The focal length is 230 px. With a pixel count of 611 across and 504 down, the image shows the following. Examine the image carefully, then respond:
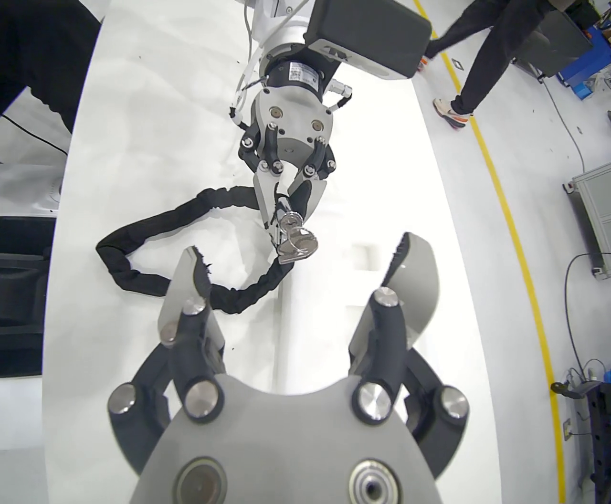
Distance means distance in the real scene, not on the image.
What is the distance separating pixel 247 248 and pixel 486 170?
2029mm

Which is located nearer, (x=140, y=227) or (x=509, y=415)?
(x=140, y=227)

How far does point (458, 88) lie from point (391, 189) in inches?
88.82

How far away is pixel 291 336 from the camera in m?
0.261

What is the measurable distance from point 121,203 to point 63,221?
2.52 inches

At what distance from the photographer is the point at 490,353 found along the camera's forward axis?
3.809 feet

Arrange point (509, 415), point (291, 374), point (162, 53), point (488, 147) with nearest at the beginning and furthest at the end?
point (291, 374), point (162, 53), point (509, 415), point (488, 147)

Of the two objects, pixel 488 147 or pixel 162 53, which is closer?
pixel 162 53

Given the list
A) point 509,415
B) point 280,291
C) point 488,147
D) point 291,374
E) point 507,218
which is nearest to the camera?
point 291,374

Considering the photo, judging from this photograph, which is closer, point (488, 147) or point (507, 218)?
point (507, 218)

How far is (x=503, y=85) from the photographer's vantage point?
2.132 meters

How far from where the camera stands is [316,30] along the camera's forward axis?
13.1 centimetres

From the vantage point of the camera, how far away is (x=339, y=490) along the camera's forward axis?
0.155ft

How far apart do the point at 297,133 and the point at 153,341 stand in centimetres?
26.6

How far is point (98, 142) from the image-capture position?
0.932 feet

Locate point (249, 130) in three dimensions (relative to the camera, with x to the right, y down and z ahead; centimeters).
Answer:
(-4.0, -10.0, 19.6)

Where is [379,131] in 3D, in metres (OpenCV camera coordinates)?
(0.159, -0.216, 0.422)

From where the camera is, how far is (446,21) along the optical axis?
2197 millimetres

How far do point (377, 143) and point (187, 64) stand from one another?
13.51 inches

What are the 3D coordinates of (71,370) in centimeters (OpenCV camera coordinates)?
(-23.3, 12.9, 22.4)

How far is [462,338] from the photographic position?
1.185 feet

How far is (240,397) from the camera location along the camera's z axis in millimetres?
60

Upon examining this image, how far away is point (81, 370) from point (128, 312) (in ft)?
0.234
